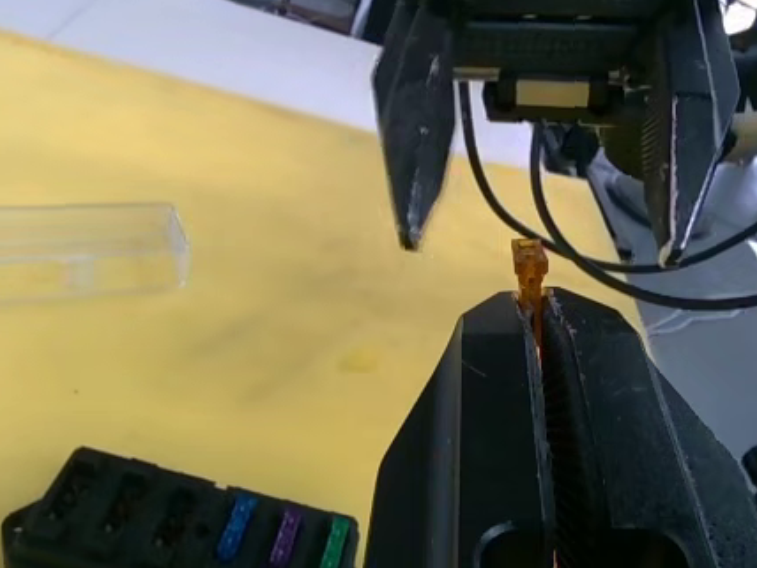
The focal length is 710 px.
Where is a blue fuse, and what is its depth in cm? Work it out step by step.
Position in the image: (243, 506)
Opposite edges: (222, 562), (247, 495)
Span in the image = sqrt((247 - 222)^2 + (562 - 495)^2) = 72 px
True span ≈ 2.2 cm
Depth = focal length * true span / span in the image = 710 * 2.2 / 72 = 21.7 cm
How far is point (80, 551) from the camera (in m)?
0.19
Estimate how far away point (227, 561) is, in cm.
20.1
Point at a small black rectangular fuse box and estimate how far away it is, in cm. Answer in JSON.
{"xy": [149, 561], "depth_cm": 19.5}
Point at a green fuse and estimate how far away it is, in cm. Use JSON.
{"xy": [333, 551], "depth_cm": 21.3}
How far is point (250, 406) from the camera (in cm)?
28.9
